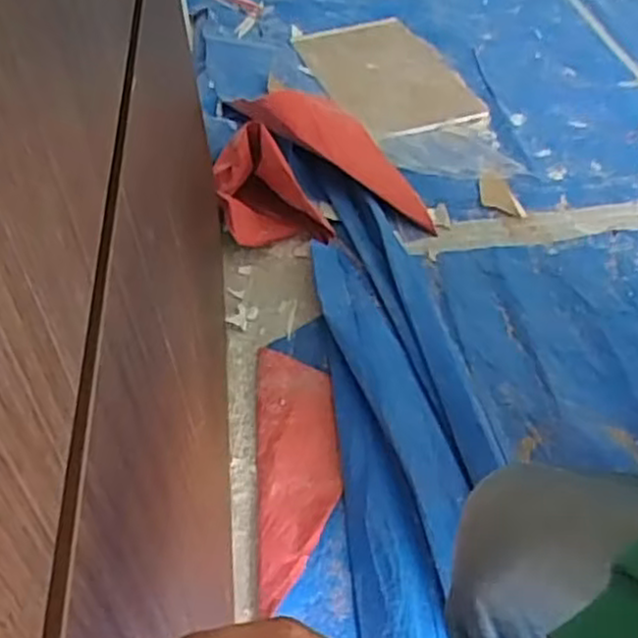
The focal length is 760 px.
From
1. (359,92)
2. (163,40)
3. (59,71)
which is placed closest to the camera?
(59,71)

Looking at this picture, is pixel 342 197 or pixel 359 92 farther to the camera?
pixel 359 92

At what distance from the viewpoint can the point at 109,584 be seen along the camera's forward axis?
304 mm

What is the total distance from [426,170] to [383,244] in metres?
0.160

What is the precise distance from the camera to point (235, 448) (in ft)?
2.777

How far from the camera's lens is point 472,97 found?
1.266 m

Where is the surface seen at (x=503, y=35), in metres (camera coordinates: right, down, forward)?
(0.345, -0.532, 1.398)

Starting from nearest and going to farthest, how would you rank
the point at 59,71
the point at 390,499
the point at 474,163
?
the point at 59,71 → the point at 390,499 → the point at 474,163

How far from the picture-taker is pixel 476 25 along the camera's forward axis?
143.9cm

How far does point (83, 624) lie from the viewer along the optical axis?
269 mm

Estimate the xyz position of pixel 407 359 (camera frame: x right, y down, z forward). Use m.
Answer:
(0.101, 0.045, 0.878)

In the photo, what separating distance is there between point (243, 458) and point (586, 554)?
0.464m

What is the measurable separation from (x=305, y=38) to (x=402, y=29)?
7.36 inches

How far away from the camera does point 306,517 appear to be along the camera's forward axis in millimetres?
761

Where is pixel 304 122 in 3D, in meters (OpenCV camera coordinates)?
(-0.020, -0.273, 1.033)

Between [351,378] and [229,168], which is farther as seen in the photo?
[229,168]

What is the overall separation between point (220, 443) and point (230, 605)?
15.2 cm

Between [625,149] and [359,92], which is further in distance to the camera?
[359,92]

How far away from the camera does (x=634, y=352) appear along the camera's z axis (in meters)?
0.904

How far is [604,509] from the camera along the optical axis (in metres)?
0.449

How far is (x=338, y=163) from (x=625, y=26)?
74.3 cm

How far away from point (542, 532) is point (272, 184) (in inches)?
25.76

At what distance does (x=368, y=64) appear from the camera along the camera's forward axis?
4.382 ft
